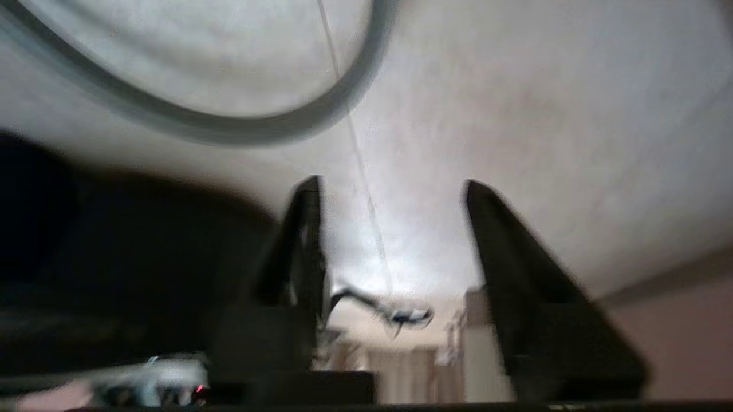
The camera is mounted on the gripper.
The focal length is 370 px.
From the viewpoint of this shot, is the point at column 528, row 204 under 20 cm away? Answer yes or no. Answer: No
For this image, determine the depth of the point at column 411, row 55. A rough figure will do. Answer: Roughly 30 cm
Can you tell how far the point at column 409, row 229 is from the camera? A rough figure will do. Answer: Roughly 60 cm
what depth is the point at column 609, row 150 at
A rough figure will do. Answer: Roughly 39 cm
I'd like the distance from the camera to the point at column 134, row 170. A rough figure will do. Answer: Roughly 50 cm
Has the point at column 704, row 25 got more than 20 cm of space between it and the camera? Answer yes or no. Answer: Yes
